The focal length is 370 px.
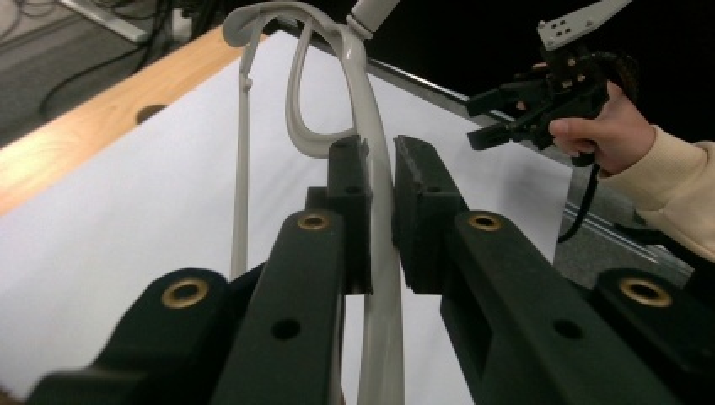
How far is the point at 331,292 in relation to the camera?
6.0cm

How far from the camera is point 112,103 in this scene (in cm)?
47.6

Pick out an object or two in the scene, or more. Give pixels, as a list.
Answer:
- hanger [363,127]

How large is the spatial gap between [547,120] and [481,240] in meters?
0.332

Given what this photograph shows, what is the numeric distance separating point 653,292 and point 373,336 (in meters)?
0.060

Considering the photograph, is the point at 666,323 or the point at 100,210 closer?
the point at 666,323

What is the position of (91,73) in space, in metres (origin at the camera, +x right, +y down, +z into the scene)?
(-1.020, -0.496, 1.392)

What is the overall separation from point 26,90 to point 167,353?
1.737 meters

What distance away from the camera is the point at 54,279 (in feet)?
1.048

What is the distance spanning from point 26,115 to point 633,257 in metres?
2.168

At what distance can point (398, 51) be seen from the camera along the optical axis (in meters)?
0.708

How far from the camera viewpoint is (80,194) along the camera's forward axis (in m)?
0.372

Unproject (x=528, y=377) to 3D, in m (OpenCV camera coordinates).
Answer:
(0.024, 0.025, 0.051)

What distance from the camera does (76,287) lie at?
0.319 m

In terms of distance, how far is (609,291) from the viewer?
0.206ft

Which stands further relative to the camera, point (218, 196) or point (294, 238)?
point (218, 196)

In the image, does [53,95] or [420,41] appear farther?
[53,95]

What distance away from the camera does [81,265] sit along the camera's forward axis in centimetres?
33.0
